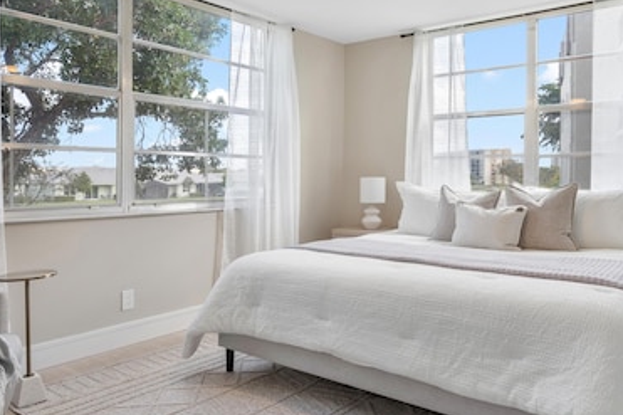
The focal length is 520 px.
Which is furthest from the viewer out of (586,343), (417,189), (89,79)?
(417,189)

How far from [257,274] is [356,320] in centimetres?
67

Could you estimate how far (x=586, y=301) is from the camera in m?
1.86

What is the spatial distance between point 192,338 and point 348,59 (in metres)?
3.43

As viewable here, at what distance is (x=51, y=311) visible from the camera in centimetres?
334

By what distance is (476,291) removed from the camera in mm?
2105

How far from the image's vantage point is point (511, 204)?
350 cm

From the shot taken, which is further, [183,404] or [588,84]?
[588,84]

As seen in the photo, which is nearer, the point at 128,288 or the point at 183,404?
the point at 183,404

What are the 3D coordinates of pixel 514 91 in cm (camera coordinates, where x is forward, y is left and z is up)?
(428, -173, 99)

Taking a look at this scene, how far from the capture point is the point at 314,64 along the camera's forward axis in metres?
5.08

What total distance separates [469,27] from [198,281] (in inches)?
123

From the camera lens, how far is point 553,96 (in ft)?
13.3

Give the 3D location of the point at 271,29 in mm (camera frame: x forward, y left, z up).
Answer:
(4519, 339, 1552)

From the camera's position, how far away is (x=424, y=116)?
466 cm

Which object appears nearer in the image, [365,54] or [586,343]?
[586,343]

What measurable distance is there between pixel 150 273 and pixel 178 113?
120 cm

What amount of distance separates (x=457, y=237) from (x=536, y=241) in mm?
493

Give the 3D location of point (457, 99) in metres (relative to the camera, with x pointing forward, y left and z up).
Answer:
(4.51, -1.31, 0.96)

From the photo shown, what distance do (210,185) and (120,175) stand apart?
30.3 inches

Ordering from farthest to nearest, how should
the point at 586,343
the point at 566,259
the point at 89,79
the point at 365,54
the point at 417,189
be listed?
the point at 365,54
the point at 417,189
the point at 89,79
the point at 566,259
the point at 586,343

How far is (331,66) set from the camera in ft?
17.2

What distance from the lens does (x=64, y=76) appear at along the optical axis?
342cm
